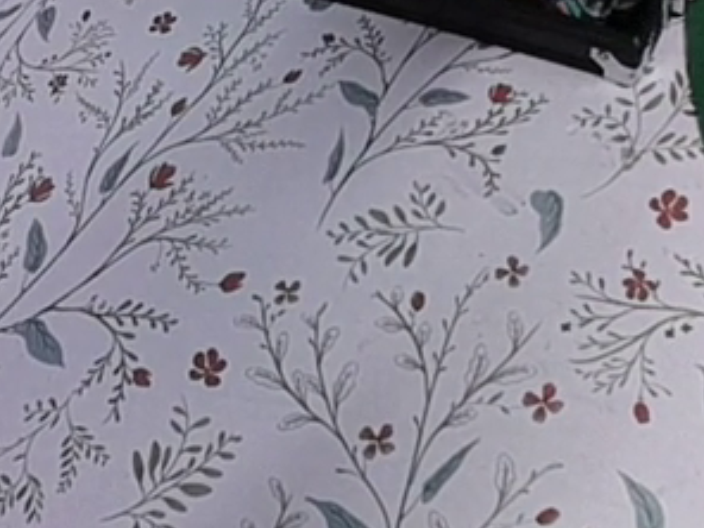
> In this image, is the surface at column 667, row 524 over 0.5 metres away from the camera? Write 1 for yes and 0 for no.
0
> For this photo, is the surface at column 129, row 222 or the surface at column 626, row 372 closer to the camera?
The surface at column 626, row 372
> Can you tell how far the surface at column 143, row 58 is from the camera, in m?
0.429 metres
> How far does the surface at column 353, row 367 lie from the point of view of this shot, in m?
0.314 metres
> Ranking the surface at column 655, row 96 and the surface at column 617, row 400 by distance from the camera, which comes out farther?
The surface at column 655, row 96
